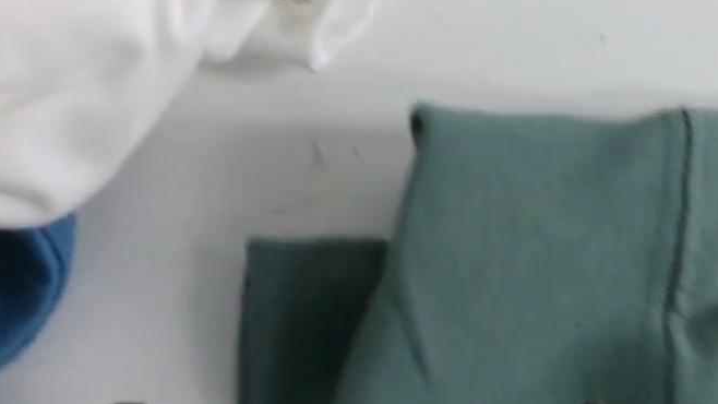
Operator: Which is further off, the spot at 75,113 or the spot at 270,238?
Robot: the spot at 270,238
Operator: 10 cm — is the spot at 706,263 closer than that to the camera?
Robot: no
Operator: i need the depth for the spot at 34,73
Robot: approximately 15.2 cm
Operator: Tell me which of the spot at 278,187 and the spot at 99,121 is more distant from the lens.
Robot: the spot at 278,187
